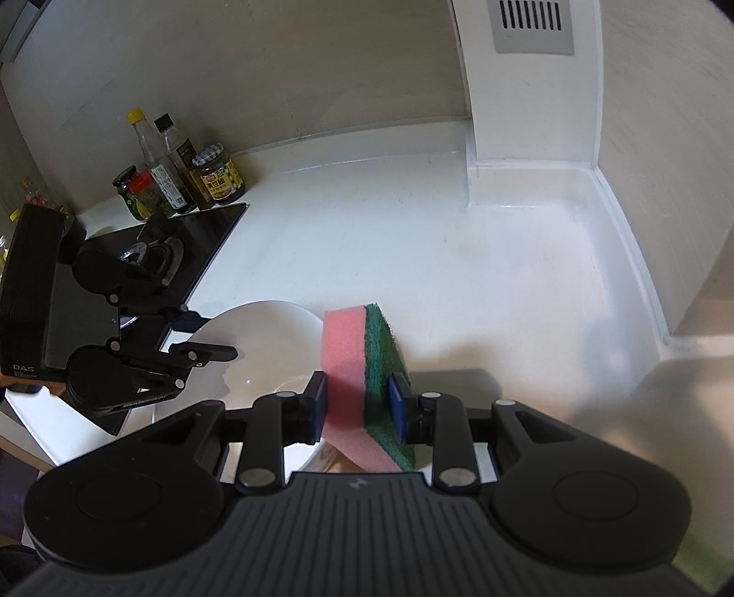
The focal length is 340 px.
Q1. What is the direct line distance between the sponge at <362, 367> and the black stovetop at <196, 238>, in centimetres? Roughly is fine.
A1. 45 cm

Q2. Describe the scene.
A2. A black gripper holds a pink and green sponge over a white counter, next to a round white dish. Another black gripper reaches in from the left and is at the dish's edge. Behind it are a black stovetop and a group of bottles and jars, and a slotted grey panel is on the wall at the top right.

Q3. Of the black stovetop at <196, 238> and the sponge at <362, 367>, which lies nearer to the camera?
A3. the sponge

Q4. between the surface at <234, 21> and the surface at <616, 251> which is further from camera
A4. the surface at <234, 21>

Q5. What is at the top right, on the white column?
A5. It is a grey vent grille with vertical slots.

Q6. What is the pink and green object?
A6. A scrubbing sponge

